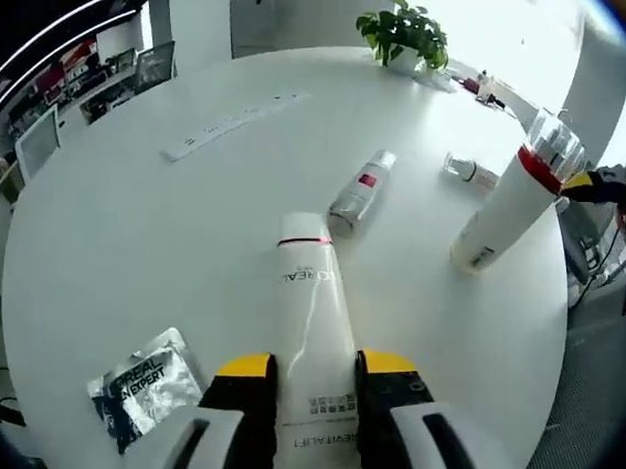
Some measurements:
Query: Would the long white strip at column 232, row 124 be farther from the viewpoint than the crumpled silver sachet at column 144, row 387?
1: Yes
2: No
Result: 1
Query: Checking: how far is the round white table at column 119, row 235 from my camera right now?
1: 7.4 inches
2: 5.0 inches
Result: 1
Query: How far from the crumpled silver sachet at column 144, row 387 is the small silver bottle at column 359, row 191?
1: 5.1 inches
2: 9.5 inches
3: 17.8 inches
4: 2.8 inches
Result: 2
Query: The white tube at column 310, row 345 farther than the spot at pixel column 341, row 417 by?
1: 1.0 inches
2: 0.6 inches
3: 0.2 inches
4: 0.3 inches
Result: 1
